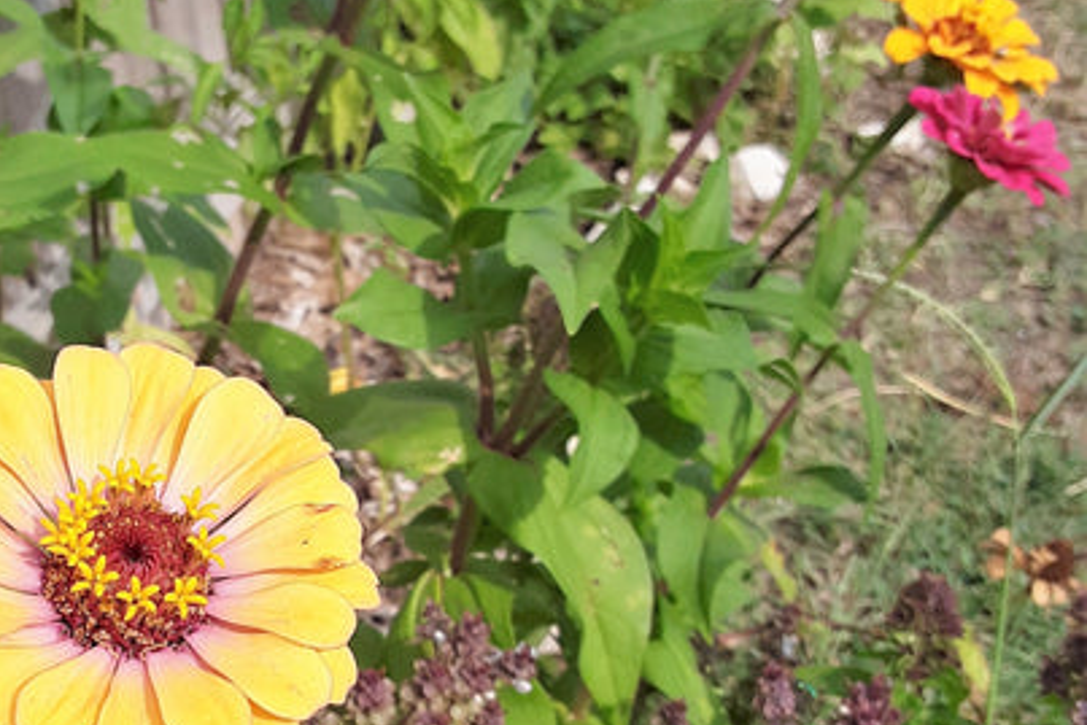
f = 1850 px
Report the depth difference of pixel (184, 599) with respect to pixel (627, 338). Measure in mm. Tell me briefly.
Roughly -137 millimeters.
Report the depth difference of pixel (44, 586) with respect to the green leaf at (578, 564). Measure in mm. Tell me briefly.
Roughly -153 millimeters.
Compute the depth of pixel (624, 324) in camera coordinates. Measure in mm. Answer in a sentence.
The camera is 468 millimeters from pixel (624, 324).
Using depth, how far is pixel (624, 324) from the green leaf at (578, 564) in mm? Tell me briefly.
Roughly 65 millimeters.
